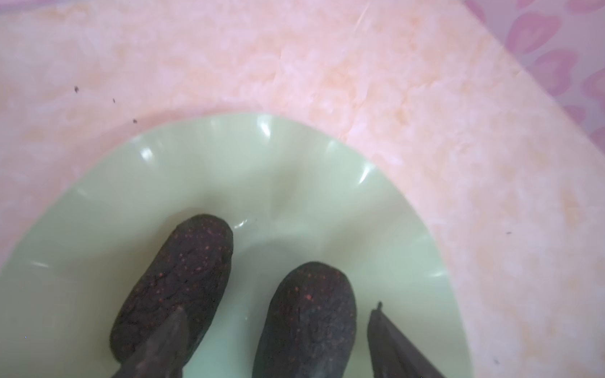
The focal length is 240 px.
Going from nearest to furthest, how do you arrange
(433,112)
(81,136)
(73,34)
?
(81,136)
(73,34)
(433,112)

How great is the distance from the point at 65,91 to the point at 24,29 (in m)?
0.07

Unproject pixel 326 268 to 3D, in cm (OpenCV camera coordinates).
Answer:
(1.3, 4.2, 14.3)

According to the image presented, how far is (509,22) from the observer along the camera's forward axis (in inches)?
16.14

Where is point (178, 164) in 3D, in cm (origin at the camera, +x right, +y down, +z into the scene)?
(-6.9, -1.2, 12.7)

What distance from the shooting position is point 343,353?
0.12m

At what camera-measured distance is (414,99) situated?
27.4 centimetres

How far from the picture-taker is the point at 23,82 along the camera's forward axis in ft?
0.53

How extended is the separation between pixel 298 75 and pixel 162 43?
0.422ft

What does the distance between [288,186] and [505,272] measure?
0.21 metres

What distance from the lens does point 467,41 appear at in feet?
1.10

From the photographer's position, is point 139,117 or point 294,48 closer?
point 139,117

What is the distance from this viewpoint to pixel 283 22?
0.26m

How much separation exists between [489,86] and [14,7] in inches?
19.17

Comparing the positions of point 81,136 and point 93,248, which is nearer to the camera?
point 93,248

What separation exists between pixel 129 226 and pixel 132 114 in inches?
4.06

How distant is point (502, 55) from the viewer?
0.35 meters

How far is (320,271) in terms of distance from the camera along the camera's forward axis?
0.14m

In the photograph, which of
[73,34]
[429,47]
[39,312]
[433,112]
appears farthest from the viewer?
[429,47]

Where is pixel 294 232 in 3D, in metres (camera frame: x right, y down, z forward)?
(-0.007, 0.030, 0.182)

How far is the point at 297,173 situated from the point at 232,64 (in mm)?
126

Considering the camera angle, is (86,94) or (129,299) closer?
(129,299)

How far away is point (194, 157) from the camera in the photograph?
0.13 m
